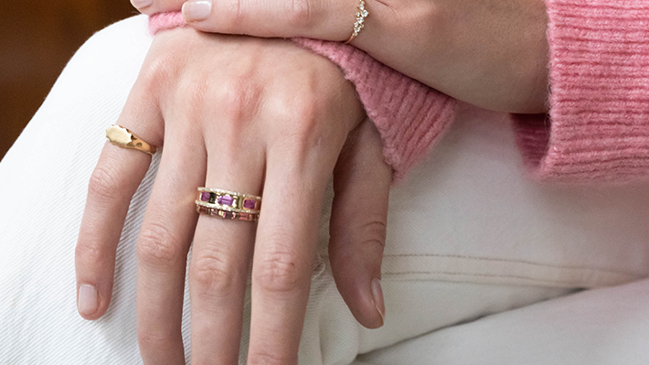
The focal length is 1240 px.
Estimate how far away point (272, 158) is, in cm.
38.0
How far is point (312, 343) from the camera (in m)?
0.399
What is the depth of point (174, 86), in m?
0.395
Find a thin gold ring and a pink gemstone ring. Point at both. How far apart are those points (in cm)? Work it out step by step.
Thin gold ring: pixel (128, 140), depth: about 39.1 cm
Pink gemstone ring: pixel (228, 204), depth: about 38.0 cm
Offset across the image: about 3.7 cm
Depth offset = 39.1 - 38.0 = 1.1 cm
Distance = sqrt(offset across the image^2 + depth offset^2) = sqrt(3.7^2 + 1.1^2) = 3.9 cm
